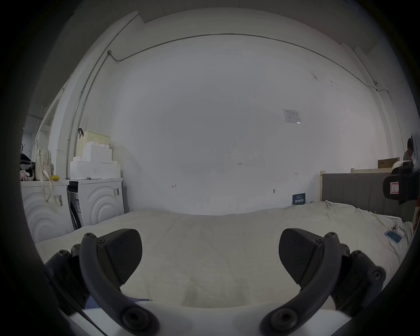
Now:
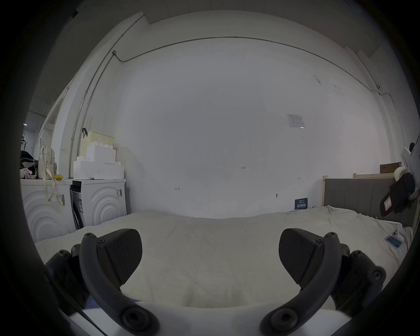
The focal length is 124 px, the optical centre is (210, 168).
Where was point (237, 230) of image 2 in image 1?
[234, 227]
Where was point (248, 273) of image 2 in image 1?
[246, 269]
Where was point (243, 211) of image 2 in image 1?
[240, 207]
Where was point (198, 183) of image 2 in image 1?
[195, 180]
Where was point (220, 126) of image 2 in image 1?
[216, 122]
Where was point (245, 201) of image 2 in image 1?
[242, 197]
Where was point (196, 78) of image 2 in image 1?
[191, 75]
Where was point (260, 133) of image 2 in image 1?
[256, 129]
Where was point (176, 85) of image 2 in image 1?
[171, 83]
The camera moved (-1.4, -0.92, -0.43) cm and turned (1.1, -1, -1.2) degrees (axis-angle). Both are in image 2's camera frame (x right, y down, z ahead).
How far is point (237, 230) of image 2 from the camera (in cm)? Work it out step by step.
In image 1: (234, 227)
Lens distortion: too large to triangulate
Estimated depth ≈ 75.9 cm
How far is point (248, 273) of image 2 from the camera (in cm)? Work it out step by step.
In image 1: (246, 269)
Lens distortion: too large to triangulate
Estimated depth ≈ 34.1 cm
